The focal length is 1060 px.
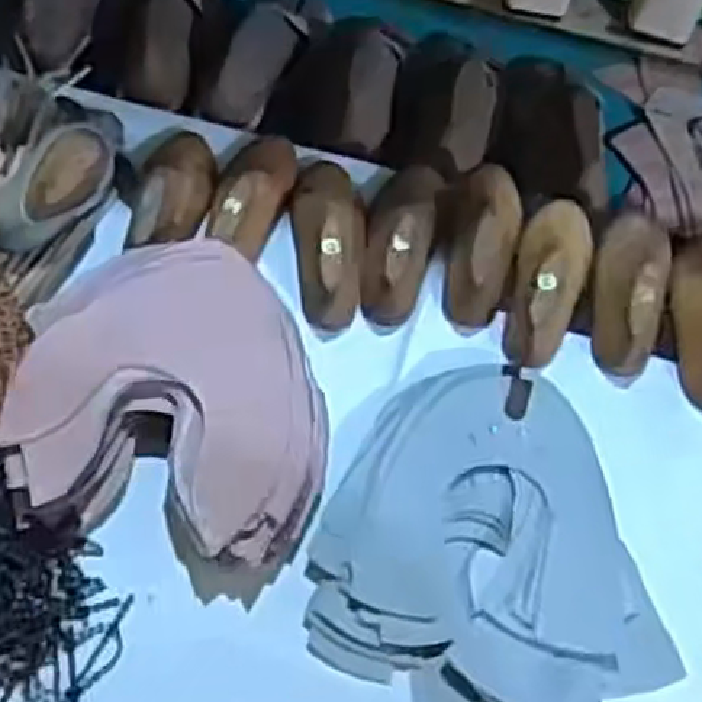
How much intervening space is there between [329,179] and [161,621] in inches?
13.43

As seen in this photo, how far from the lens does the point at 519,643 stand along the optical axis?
0.630 m

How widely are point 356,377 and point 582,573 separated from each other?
0.627 feet

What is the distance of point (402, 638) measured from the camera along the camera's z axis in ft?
2.047

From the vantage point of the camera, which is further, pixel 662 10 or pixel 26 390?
pixel 662 10

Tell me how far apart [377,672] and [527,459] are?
161mm

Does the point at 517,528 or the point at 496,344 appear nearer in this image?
the point at 517,528

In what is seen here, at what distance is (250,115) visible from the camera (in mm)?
914

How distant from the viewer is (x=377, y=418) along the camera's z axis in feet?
2.251

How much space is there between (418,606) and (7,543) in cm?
24.2

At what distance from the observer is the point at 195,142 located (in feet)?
2.616

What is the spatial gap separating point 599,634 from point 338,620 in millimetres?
153

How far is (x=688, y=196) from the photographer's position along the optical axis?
0.996 metres

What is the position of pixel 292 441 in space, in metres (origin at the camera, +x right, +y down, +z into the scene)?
(-0.035, 0.053, 0.630)

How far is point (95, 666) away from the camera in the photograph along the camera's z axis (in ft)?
1.999

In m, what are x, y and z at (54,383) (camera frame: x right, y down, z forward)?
(-0.176, 0.019, 0.627)

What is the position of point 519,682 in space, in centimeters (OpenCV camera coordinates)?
(9.6, 18.8, 62.3)

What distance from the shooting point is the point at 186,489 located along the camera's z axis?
0.618m

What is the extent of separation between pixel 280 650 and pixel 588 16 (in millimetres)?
490

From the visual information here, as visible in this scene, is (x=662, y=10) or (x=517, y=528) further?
(x=662, y=10)

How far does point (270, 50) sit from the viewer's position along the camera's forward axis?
3.076 ft
